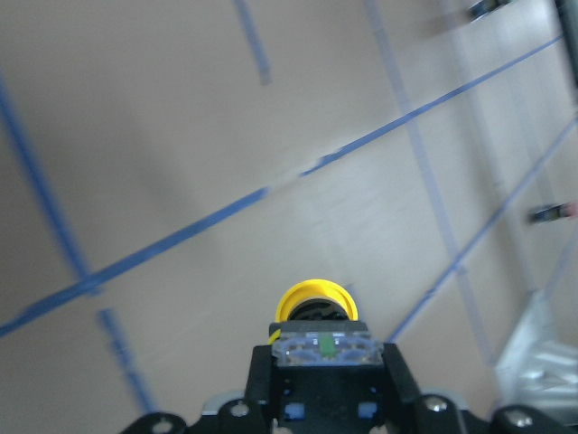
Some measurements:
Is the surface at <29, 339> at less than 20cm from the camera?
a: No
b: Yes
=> a
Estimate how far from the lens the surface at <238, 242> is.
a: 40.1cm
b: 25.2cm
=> a
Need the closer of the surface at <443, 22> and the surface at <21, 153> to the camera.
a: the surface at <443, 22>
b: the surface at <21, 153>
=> b
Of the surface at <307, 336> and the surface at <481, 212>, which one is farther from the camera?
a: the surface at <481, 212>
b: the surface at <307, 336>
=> a
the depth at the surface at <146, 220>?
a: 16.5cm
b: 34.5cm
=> b
